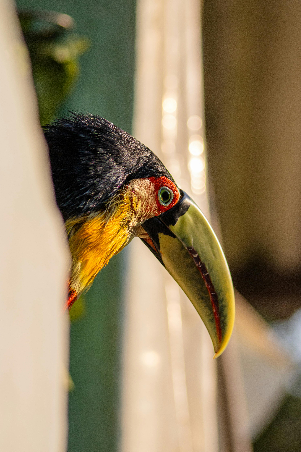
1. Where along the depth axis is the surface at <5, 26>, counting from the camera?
About 9 in.
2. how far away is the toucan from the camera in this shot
About 13 in.
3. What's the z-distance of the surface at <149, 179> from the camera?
About 13 in.
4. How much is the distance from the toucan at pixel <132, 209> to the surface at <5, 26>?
About 5 in.
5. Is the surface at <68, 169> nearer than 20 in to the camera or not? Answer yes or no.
Yes.
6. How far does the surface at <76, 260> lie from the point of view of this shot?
About 12 in.
